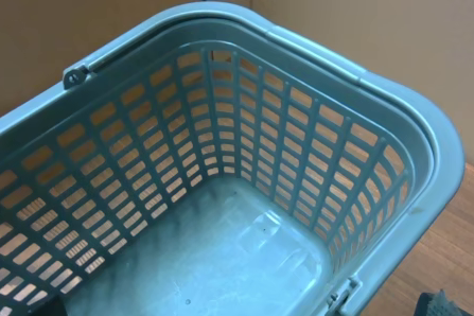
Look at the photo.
Prompt: Sideways distance, fingertips to the basket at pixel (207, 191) (cm)? A rough figure will do. Format: JSON Positive means right.
Response: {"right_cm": -5}

Prompt: would 17 cm of forward travel leave the gripper short of the basket
Format: JSON
Response: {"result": true}

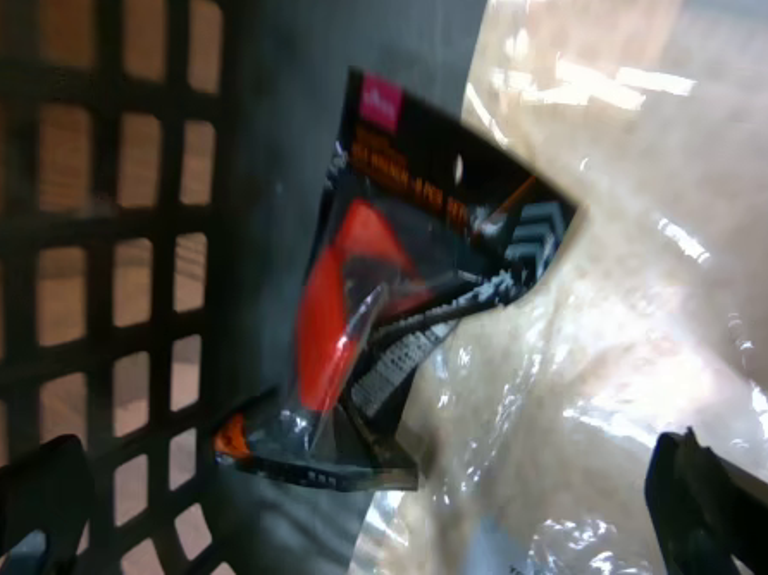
Prompt: would 7 cm of forward travel leave the gripper short of the pink label
Format: JSON
Response: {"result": true}

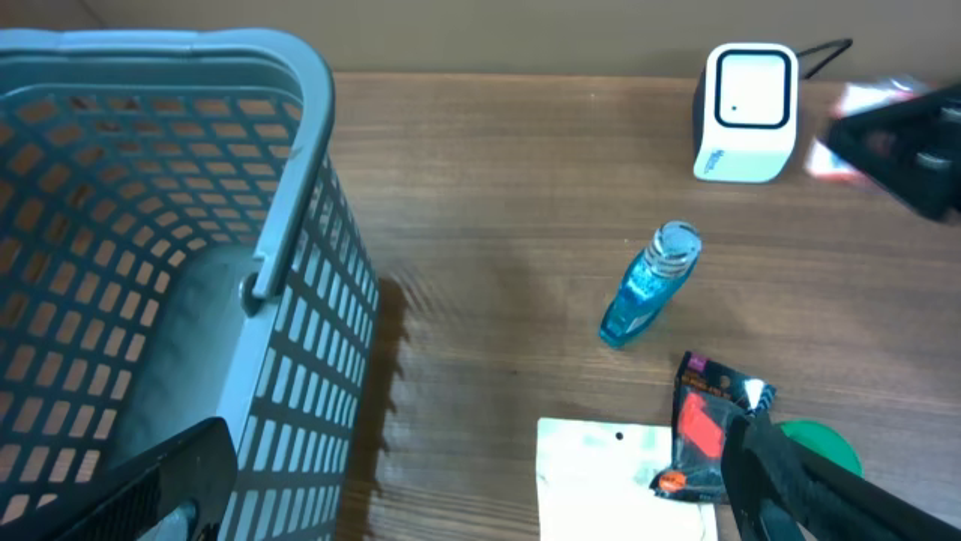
Prompt: would 50 cm of forward travel leave the gripper short of the green lid
Format: JSON
Response: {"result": false}

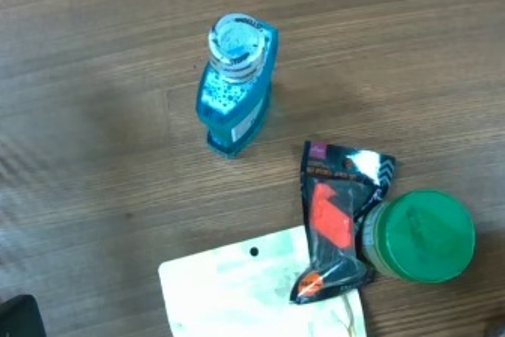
Prompt: would 20 cm of forward travel leave the gripper short of the packet at pixel (344, 172)
Format: JSON
Response: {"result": true}

